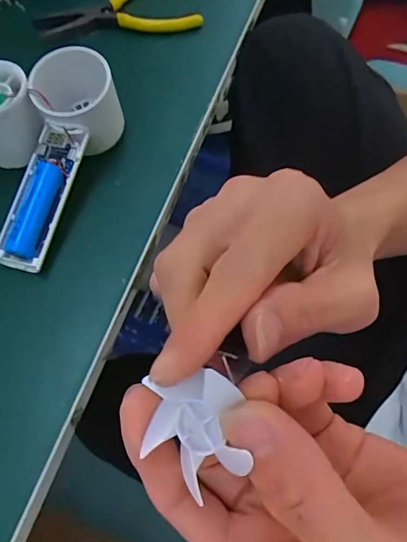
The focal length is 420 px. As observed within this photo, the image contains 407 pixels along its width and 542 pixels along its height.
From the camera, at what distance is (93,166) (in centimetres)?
31.4

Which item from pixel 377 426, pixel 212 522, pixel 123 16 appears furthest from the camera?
pixel 123 16

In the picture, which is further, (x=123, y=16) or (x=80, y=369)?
(x=80, y=369)

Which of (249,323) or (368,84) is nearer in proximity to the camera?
(249,323)

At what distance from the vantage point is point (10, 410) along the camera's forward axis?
50.6 cm

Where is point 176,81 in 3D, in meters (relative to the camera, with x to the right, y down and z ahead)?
(-0.028, -0.194, 0.436)

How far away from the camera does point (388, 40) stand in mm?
971

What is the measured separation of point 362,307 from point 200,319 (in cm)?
6.9

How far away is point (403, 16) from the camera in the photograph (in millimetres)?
900

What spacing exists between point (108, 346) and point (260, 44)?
32.1 centimetres

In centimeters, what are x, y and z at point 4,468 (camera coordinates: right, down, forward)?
(-24.2, 24.0, 49.6)

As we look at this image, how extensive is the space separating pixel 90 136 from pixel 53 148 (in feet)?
0.09

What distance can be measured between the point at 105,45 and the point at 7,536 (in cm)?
55.0

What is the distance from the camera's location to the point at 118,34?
0.40 metres

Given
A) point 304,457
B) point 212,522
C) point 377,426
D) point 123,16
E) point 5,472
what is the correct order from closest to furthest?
point 304,457
point 212,522
point 377,426
point 123,16
point 5,472

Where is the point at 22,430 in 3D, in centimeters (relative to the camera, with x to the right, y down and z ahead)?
(-22.5, 19.9, 51.0)

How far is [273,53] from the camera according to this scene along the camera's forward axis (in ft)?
1.36

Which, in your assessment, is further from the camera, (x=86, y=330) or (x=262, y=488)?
(x=86, y=330)

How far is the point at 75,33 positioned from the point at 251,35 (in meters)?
0.17

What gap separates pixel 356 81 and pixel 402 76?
1129 mm

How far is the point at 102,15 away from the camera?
1.319 ft

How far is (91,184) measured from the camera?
12.00 inches

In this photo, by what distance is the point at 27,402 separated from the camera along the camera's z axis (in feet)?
1.69
